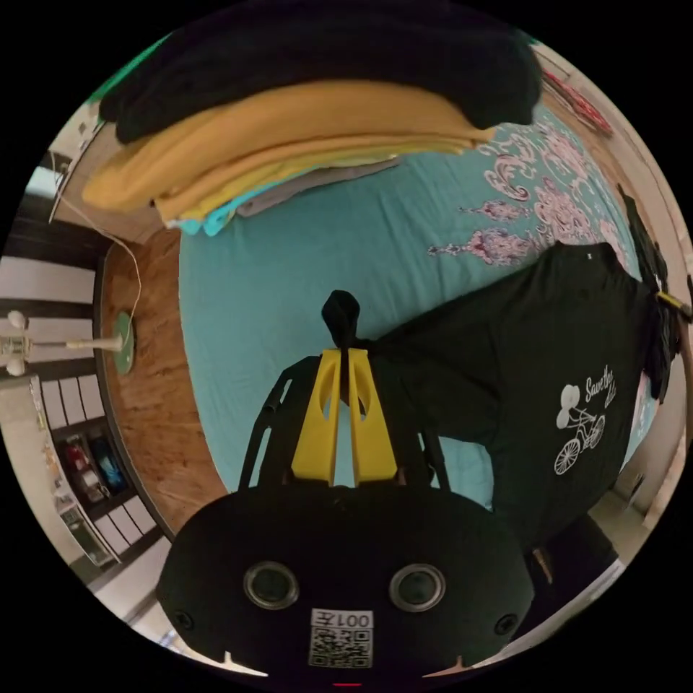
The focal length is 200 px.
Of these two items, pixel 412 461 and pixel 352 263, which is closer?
pixel 412 461

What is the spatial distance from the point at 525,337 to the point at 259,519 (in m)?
0.282

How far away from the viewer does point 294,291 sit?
225 mm

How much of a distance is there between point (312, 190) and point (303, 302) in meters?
0.164

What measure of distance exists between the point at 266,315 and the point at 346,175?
216 mm

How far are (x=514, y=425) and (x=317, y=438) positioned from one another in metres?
0.249

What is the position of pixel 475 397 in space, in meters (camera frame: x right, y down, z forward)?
(0.138, 0.049, 0.195)

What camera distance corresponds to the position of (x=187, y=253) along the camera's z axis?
24.7 centimetres

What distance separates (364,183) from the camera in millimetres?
215

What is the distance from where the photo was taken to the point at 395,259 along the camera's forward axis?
0.691ft

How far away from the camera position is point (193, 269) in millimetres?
245

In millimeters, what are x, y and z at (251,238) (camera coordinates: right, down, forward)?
(-134, -155, 233)

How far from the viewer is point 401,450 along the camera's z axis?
0.067 m

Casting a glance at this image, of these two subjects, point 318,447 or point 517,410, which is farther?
point 517,410

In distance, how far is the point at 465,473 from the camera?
0.209 m

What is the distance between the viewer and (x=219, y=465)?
24.6cm

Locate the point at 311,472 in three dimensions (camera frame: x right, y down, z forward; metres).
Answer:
(-0.013, 0.040, 0.060)

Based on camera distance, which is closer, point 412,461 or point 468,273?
point 412,461

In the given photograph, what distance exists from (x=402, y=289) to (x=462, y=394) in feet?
0.431

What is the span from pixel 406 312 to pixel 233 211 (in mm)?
266

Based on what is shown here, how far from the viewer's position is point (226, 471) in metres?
0.243
